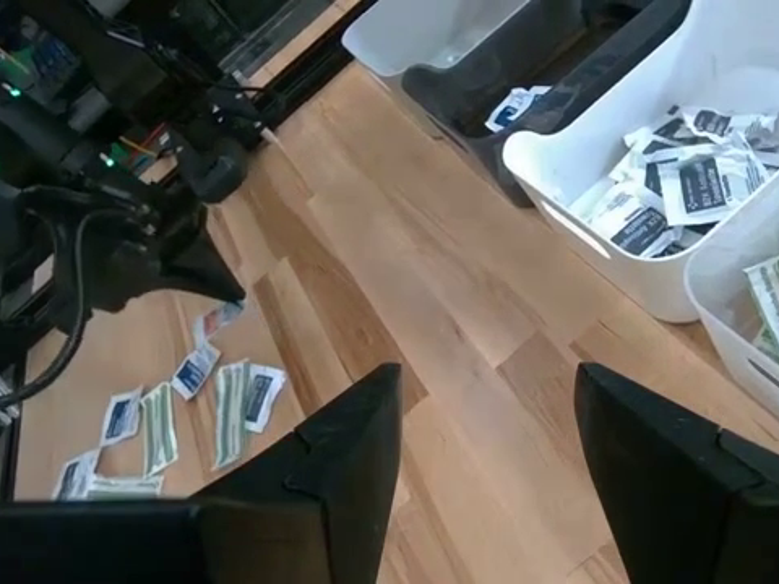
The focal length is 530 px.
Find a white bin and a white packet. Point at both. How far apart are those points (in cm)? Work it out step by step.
White bin: at (763, 55), depth ~ 33.8 cm
White packet: at (200, 362), depth ~ 47.9 cm
Difference in the image plane ~ 48.4 cm
Depth difference = 47.9 - 33.8 = 14.1 cm
Distance = sqrt(difference in the image plane**2 + depth difference**2) = sqrt(48.4**2 + 14.1**2) = 50.4 cm
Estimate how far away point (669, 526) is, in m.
0.070
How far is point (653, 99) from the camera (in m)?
0.350
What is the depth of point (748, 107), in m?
0.338
